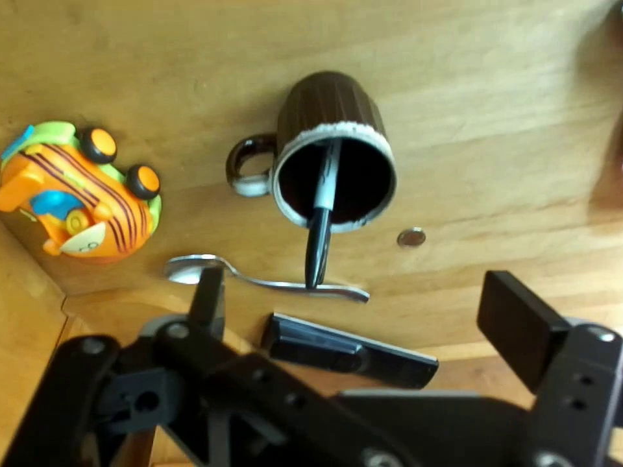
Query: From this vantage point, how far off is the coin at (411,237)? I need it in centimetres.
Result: About 42.1 centimetres.
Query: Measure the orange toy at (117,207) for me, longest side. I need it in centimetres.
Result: I'd guess 10.9 centimetres.
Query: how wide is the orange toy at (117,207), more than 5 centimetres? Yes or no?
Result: Yes
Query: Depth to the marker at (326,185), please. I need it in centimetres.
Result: Close to 28.3 centimetres.
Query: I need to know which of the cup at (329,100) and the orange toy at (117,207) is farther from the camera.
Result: That's the orange toy.
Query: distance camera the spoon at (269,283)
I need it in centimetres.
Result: The camera is 46.6 centimetres from the spoon at (269,283).
